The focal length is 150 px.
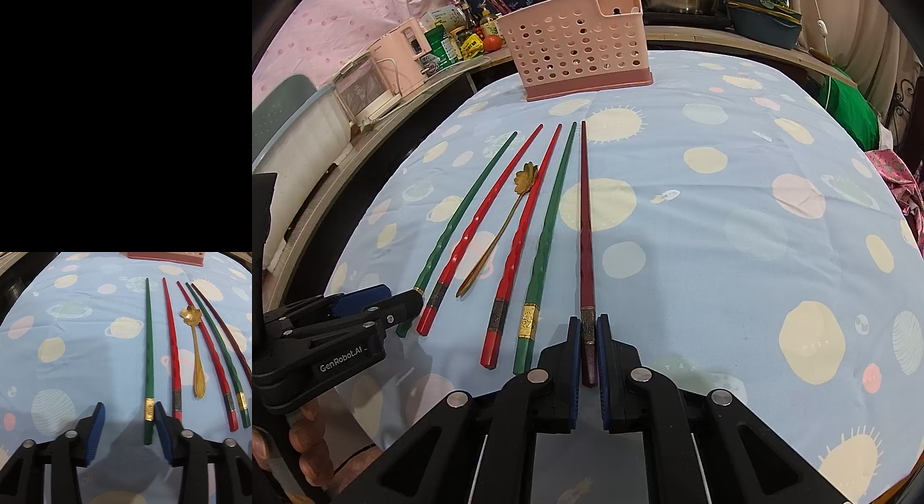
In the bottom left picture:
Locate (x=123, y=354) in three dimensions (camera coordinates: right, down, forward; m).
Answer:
(-0.002, -0.023, 0.149)

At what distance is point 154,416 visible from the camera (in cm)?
12.3

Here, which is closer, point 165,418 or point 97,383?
point 165,418

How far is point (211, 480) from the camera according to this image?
0.096 meters

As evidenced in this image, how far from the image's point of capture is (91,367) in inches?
5.66

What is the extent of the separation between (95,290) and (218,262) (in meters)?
0.392

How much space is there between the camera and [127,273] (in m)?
0.217

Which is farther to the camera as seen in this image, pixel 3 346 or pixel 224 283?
pixel 224 283

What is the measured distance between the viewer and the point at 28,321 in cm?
17.3

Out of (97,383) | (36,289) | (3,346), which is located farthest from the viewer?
(36,289)

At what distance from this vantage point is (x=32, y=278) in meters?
0.429

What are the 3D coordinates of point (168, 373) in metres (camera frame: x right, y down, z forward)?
(0.042, -0.004, 0.141)

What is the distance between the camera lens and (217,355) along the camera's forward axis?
0.472ft

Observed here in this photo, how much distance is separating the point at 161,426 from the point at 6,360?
196 mm

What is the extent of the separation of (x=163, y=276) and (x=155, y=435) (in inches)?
9.75

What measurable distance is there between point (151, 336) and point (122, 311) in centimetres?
5.4

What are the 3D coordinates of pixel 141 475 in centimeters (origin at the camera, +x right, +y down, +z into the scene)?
(1.2, 8.1, 10.5)

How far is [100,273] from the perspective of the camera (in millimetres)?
218

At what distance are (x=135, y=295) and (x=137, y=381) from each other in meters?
0.131

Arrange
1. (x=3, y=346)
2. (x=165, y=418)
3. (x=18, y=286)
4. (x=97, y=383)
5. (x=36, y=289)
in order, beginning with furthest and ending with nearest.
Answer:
(x=18, y=286) > (x=36, y=289) > (x=3, y=346) > (x=97, y=383) > (x=165, y=418)

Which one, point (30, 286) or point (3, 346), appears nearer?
point (3, 346)

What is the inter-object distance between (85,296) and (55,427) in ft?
0.587

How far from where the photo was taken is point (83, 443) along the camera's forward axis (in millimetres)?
74
